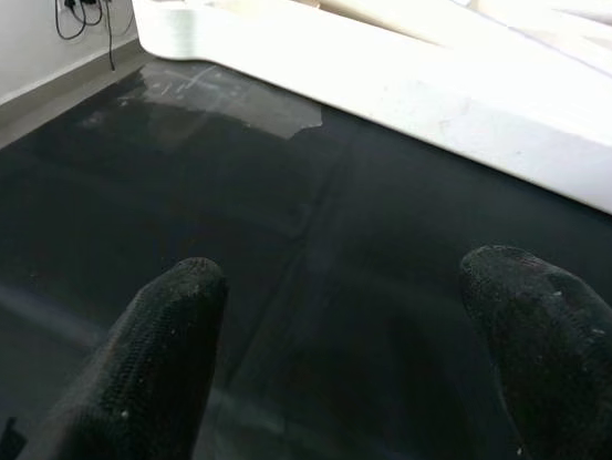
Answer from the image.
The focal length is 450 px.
Compare the depth of the surface at (x=197, y=358) and the surface at (x=545, y=179). Which is farther? -> The surface at (x=545, y=179)
Give me the direct distance from the surface at (x=573, y=320) to the surface at (x=197, y=358). -> About 6.2 cm
What's the z-distance of the surface at (x=319, y=105) from the camera? -> About 31.3 cm
